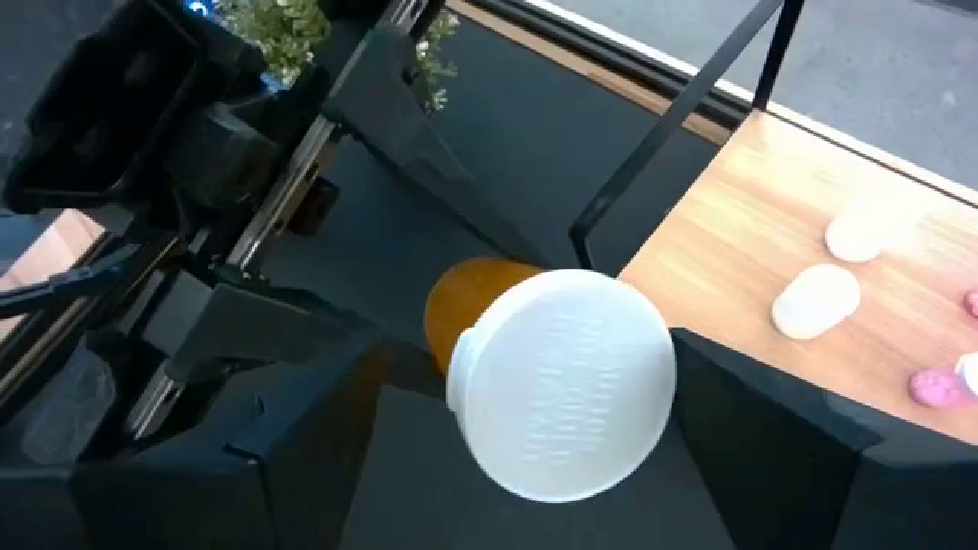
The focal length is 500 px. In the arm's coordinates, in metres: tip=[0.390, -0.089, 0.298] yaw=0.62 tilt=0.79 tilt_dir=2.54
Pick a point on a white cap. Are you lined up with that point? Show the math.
White cap: pixel (564, 381)
Where the gripper would land if it went straight down: (535, 359)
Offset right in the picture: about 0.009 m
Offset up in the picture: about -0.008 m
Picture right, in the arm's axes = (cos(yaw), sin(yaw)) = (cos(0.62), sin(0.62)) = (0.814, 0.581)
Picture up, in the arm's axes = (-sin(yaw), cos(yaw)) = (-0.581, 0.814)
Move = offset right * picture right + offset up * picture up = 0.009 * (0.814, 0.581) + (-0.008) * (-0.581, 0.814) = (0.012, -0.001) m
Target = tip + move = (0.390, -0.089) + (0.012, -0.001) = (0.402, -0.090) m
Length of the move = sqrt(0.012^2 + (-0.001)^2) = 0.012 m
Lined up (within 0.02 m)? 0.012 < 0.02, so yes
